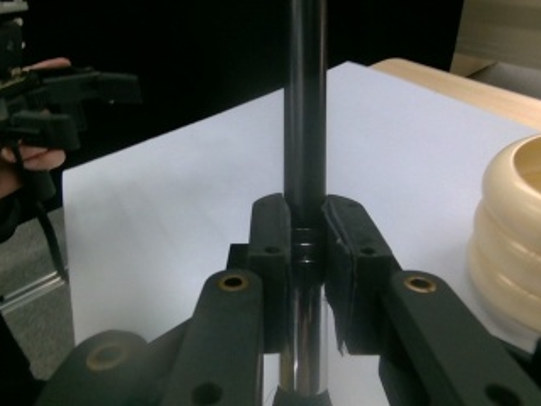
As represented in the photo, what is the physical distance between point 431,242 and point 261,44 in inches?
31.11

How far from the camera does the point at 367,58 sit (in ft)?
3.548

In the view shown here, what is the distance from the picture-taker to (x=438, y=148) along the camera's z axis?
403 millimetres

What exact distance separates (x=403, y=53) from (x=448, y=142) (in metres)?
0.878

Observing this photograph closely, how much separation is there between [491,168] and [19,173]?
1.236ft

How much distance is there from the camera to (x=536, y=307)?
0.719ft

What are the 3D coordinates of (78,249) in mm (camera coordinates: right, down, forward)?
(-198, 48, 377)

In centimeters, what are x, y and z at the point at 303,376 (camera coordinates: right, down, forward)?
(0.8, 4.3, 9.1)

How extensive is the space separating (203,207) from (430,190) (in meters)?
0.231

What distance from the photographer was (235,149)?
18.79 inches

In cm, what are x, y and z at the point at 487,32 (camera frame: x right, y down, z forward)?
(86.8, -68.0, 145.3)

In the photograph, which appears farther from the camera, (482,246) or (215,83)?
(215,83)

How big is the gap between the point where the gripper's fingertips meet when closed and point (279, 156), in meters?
0.342

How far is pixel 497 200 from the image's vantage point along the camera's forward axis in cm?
21.1

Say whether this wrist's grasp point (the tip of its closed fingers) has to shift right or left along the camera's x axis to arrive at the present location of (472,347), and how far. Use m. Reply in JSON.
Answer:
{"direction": "right", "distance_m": 0.020}

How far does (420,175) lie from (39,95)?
1.168 feet

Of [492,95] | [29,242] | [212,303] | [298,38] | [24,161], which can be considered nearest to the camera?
[212,303]

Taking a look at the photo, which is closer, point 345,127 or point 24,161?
point 24,161

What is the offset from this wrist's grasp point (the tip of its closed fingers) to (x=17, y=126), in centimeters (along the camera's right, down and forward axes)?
(-17.4, -5.8, 12.5)

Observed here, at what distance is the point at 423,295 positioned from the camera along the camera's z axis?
6.5 centimetres

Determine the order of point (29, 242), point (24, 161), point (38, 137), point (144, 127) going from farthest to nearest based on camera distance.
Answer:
1. point (29, 242)
2. point (144, 127)
3. point (24, 161)
4. point (38, 137)

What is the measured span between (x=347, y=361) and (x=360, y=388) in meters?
0.019

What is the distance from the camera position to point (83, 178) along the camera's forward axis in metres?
0.487

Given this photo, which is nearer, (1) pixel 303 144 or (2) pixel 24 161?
(1) pixel 303 144

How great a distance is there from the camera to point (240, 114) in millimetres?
553

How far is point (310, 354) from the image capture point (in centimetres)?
9.1

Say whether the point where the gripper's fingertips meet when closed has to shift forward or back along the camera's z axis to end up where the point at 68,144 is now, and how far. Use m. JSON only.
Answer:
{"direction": "forward", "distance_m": 0.126}
